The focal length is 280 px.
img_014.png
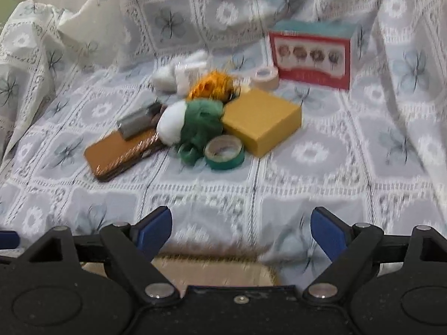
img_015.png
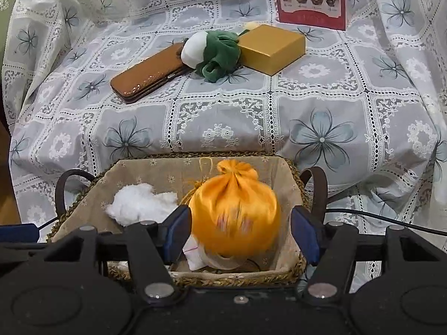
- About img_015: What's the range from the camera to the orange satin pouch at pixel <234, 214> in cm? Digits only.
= 21.6
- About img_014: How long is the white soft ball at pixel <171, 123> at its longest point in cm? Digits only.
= 5.4
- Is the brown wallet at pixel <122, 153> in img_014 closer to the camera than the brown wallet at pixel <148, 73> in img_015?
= Yes.
